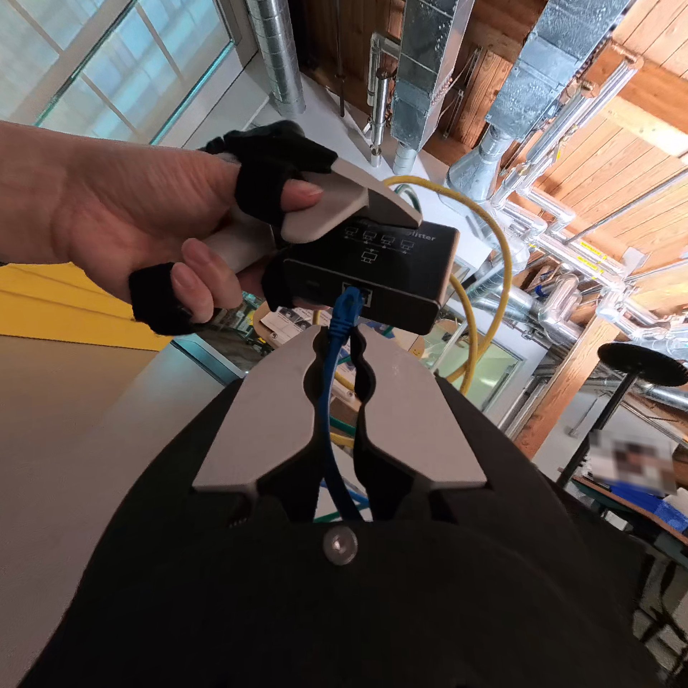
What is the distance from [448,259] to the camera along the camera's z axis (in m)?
0.15

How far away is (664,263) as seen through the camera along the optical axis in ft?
8.30

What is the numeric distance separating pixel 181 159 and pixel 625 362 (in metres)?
2.40

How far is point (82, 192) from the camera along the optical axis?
0.12 metres

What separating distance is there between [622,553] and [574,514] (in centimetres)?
18.3

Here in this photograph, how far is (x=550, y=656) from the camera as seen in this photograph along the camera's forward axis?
1.53 inches

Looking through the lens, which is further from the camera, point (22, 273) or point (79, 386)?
point (79, 386)

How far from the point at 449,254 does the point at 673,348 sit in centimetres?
360.7

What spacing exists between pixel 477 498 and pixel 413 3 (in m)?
2.52

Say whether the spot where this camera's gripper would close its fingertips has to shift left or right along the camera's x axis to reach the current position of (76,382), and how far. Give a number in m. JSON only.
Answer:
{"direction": "left", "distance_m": 0.281}

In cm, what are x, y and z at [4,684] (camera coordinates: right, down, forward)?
(-13.9, 13.9, 11.8)

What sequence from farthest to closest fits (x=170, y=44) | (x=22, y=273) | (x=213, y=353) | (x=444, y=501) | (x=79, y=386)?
(x=170, y=44)
(x=213, y=353)
(x=79, y=386)
(x=22, y=273)
(x=444, y=501)

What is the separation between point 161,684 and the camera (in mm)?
37

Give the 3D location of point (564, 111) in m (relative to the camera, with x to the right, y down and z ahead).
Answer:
(1.275, -1.344, 1.672)

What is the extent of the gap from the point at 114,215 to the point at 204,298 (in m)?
0.05

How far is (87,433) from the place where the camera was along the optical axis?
0.26m

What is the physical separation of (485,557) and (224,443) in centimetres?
6.0

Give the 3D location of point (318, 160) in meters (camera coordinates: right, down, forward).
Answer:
(-0.013, -0.096, 0.150)

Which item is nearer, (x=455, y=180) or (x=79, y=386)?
(x=79, y=386)

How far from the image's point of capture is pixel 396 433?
0.08 m

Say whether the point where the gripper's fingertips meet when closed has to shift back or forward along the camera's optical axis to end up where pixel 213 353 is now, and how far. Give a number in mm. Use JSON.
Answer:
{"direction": "forward", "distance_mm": 585}

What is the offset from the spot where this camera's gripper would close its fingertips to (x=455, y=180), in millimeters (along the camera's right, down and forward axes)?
(1025, -1501, 2510)

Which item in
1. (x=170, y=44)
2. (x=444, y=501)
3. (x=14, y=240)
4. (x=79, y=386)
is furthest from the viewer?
(x=170, y=44)

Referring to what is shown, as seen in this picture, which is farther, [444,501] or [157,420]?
[157,420]

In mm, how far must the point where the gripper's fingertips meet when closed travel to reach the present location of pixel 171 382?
404

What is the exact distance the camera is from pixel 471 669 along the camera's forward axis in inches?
1.50

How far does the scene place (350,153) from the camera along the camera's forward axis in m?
3.08
